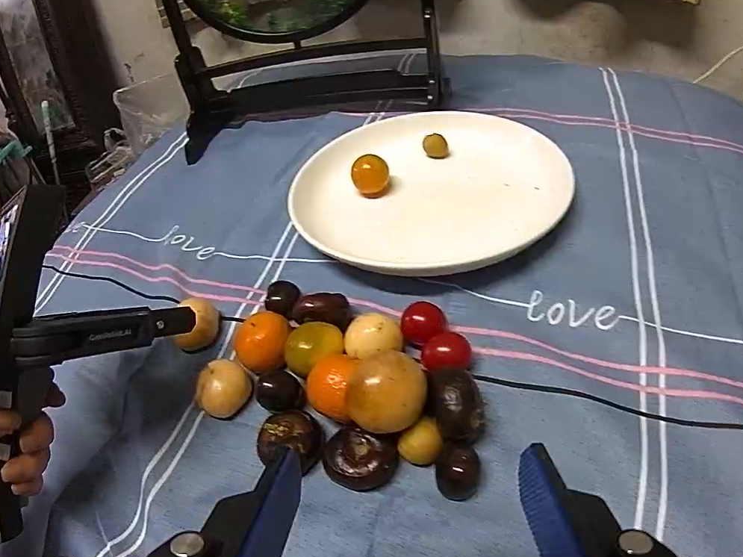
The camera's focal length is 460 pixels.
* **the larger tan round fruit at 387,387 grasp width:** 4 centimetres.
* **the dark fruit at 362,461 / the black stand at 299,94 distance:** 50 centimetres.
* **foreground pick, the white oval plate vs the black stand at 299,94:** The white oval plate.
